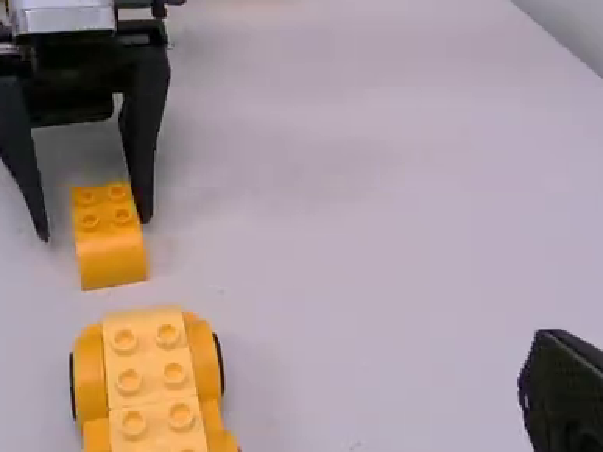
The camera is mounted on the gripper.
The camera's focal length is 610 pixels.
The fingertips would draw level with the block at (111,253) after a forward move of 16.6 cm.
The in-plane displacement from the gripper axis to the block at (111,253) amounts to 5.9 cm left and 9.9 cm down.
